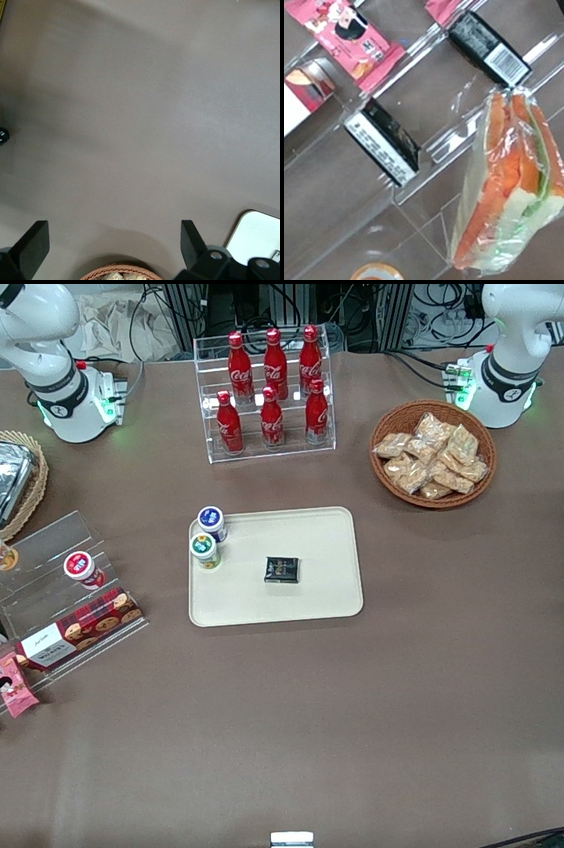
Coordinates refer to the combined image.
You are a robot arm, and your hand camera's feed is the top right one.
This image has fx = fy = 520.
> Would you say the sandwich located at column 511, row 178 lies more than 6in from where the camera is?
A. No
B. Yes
B. Yes
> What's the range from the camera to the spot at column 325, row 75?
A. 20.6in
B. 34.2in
A. 20.6in
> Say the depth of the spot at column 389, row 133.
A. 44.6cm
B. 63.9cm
A. 44.6cm
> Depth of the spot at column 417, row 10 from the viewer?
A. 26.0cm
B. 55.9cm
B. 55.9cm
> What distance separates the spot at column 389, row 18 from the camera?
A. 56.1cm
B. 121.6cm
A. 56.1cm
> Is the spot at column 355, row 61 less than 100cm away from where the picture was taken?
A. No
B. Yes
B. Yes
